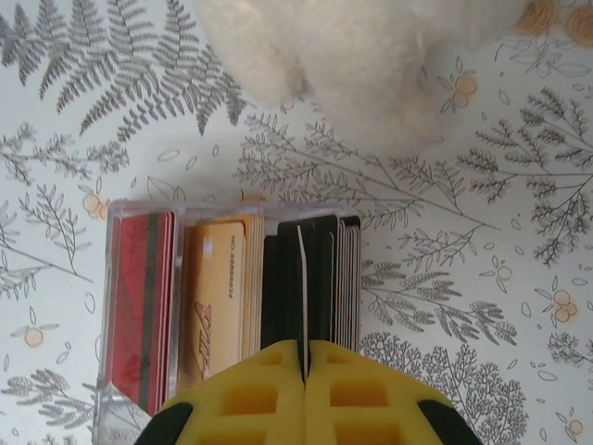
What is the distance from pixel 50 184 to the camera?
0.651 feet

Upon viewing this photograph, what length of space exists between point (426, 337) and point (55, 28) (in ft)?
0.904

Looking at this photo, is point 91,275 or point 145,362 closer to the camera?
point 145,362

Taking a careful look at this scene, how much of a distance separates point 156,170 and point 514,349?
0.227m

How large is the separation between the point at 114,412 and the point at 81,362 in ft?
0.105

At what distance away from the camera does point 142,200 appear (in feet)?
0.655

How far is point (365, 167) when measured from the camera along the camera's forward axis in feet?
0.683

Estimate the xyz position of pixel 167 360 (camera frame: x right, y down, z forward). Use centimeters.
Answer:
(-5.4, 5.6, 14.7)

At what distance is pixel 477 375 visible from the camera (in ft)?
0.663

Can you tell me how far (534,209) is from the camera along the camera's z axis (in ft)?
0.693

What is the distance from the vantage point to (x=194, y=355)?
15.8 centimetres

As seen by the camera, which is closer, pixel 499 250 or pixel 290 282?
pixel 290 282

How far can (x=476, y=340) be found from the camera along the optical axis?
0.668 ft

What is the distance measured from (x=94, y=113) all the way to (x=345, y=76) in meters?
0.147

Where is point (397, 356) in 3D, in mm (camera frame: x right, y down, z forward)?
(55, 75, 201)

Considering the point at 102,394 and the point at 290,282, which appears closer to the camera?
the point at 290,282

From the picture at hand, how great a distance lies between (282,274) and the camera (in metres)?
0.144
